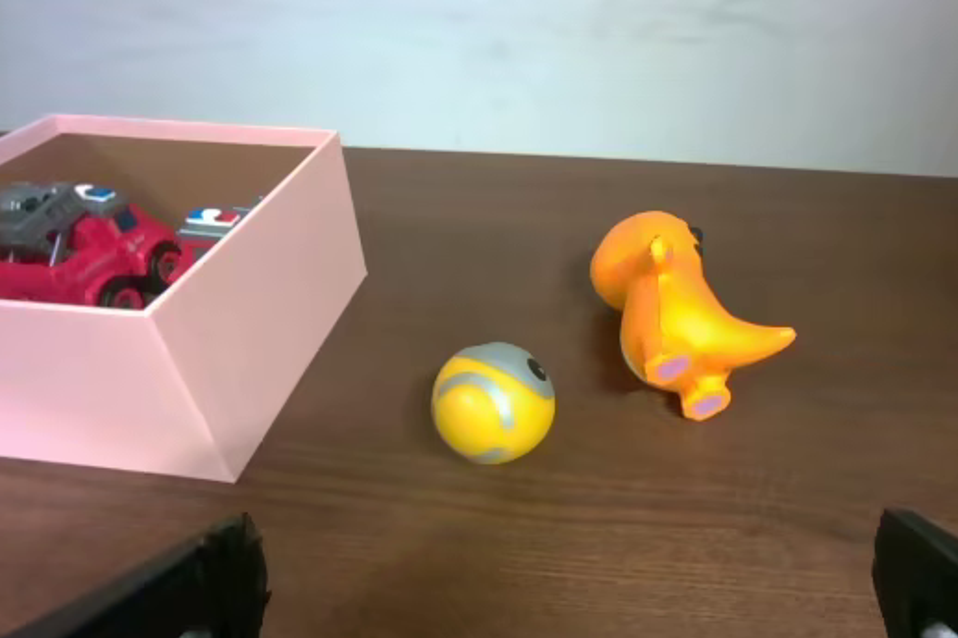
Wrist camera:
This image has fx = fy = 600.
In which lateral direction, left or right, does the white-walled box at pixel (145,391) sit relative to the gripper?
left
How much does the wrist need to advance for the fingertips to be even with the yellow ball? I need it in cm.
15.4
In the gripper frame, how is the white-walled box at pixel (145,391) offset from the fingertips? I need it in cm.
left 17.0, down 5.5, forward 14.0
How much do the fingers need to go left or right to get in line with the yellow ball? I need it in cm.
left 2.6
